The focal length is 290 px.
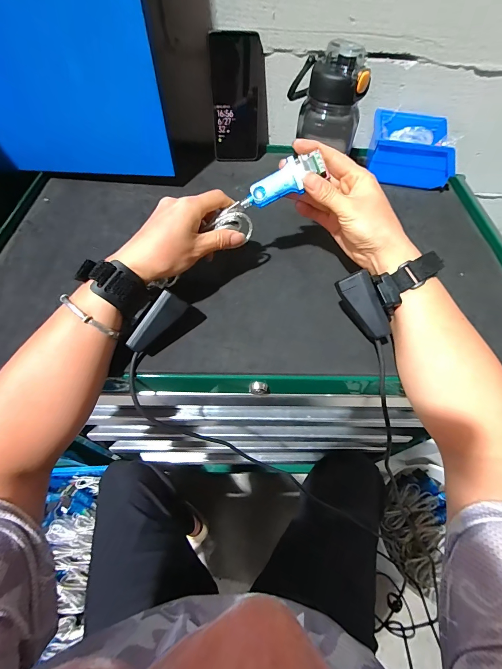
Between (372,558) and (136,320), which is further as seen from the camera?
(372,558)

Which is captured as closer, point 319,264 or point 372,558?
point 319,264

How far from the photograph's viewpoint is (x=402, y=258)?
0.289 m

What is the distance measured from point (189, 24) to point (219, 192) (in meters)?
0.322

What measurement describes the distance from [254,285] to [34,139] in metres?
0.467

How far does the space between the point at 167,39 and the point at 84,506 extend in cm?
113.5

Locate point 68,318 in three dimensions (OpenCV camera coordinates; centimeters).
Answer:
(-15.9, -1.3, 25.9)

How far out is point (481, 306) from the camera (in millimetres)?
364

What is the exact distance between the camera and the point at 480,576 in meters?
0.189

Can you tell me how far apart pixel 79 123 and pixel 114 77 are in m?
0.141

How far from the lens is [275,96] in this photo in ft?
1.634

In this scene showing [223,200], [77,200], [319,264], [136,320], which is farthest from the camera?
[77,200]

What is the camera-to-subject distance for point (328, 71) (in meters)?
0.393

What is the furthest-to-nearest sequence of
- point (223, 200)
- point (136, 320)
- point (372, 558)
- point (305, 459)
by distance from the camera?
point (305, 459), point (372, 558), point (223, 200), point (136, 320)

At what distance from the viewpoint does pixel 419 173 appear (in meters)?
0.484

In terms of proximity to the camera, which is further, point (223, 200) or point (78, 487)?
point (78, 487)

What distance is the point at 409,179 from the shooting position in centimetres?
49.5

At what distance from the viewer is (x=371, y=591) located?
1.562 feet

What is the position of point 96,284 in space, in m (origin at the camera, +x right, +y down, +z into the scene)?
(-0.131, -0.042, 0.253)

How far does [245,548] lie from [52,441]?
943 millimetres

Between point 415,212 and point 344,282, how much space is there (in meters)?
0.267

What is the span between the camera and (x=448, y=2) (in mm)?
409

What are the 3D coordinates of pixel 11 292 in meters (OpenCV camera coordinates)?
(-0.288, -0.049, 0.359)
